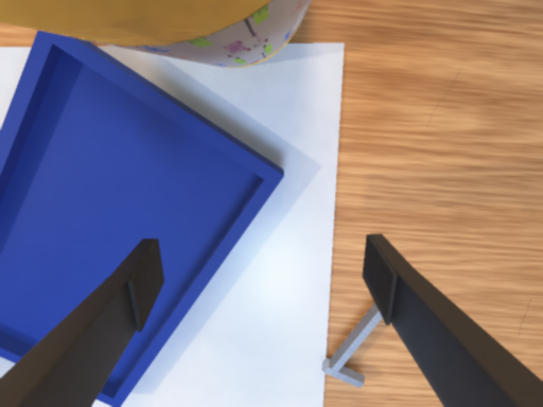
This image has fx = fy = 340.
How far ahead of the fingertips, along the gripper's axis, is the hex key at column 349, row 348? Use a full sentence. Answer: The fingertips would come level with the hex key at column 349, row 348 after a forward move of 4.2cm.
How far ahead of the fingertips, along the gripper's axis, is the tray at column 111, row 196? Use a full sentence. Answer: The fingertips would come level with the tray at column 111, row 196 after a forward move of 5.4cm.
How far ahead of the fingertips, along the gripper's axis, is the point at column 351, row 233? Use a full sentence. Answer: The fingertips would come level with the point at column 351, row 233 after a forward move of 5.3cm.
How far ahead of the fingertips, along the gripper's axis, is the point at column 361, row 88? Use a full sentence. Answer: The fingertips would come level with the point at column 361, row 88 after a forward move of 5.4cm.
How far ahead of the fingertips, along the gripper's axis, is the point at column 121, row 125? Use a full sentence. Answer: The fingertips would come level with the point at column 121, row 125 after a forward move of 5.4cm.
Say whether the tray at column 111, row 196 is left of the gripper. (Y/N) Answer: Y
